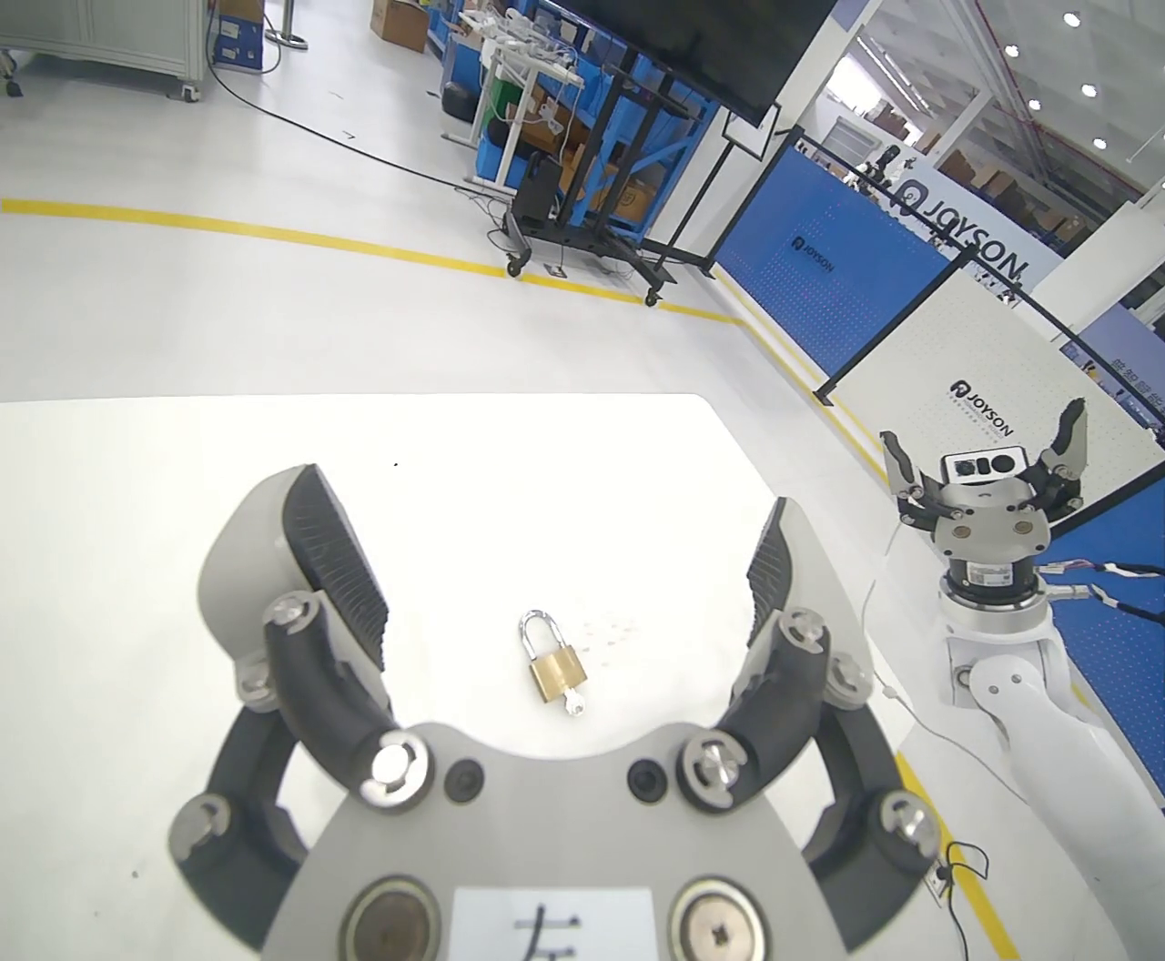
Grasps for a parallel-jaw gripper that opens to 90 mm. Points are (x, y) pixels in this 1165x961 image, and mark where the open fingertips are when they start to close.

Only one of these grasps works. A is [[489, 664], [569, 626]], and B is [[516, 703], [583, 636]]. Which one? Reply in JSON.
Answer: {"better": "B", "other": "slips"}

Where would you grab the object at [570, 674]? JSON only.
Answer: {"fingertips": [[525, 696], [580, 652]]}

